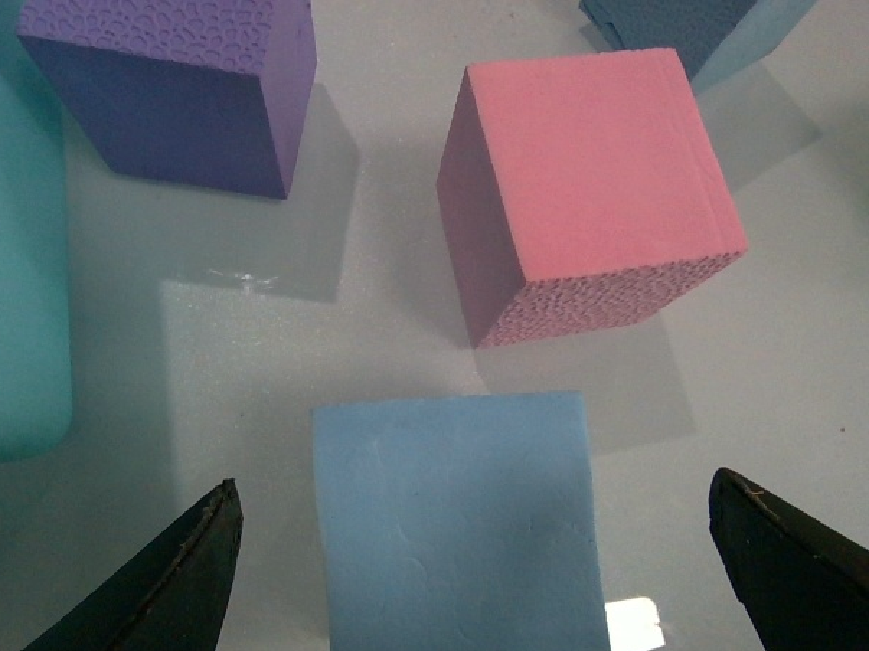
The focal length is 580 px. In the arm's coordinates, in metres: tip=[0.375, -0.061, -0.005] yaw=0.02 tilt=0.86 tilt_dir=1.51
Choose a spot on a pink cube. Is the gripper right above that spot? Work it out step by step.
Pink cube: pixel (581, 202)
Going straight down, the gripper lands at: (442, 484)
Error right in the image: about 0.033 m
Error up in the image: about 0.068 m
Image right, in the arm's axes = (cos(yaw), sin(yaw)) = (cos(0.02), sin(0.02)) = (1.000, 0.020)
Image up, in the arm's axes = (-sin(yaw), cos(yaw)) = (-0.020, 1.000)
Move = error right * image right + error up * image up = 0.033 * (1.000, 0.020) + 0.068 * (-0.020, 1.000) = (0.032, 0.069) m
Target = tip + move = (0.375, -0.061) + (0.032, 0.069) = (0.407, 0.008) m
Distance to move = sqrt(0.032^2 + 0.069^2) = 0.076 m
Lined up (within 0.02 m)? 0.076 >= 0.02, so no
